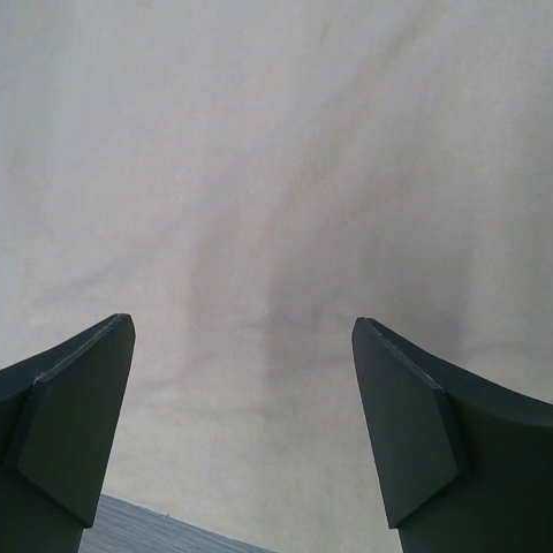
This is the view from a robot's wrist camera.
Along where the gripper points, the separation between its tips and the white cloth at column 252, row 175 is 120 mm.
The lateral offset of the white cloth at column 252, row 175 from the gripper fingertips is 5 mm right.
